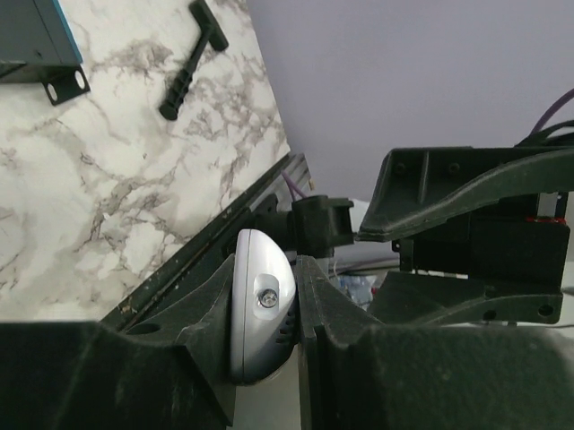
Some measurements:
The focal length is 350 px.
Give me the range from the camera to pixel (485, 322). (in m) Answer: about 0.210 meters
Which has the larger depth value, pixel (484, 29) or pixel (230, 336)? Answer: pixel (484, 29)
From this vantage point, how far off is pixel (5, 225) (m)? Answer: about 0.236 meters
0.3 meters: is pixel (519, 219) farther than that from the camera? (Y/N) Answer: N
Pixel (17, 262) — depth (m)? Answer: about 0.240 meters
How far are pixel (17, 262) and pixel (519, 219) from each other (m)? Answer: about 0.329 meters
please estimate depth for pixel (478, 244)
(in m) Answer: about 0.219 meters
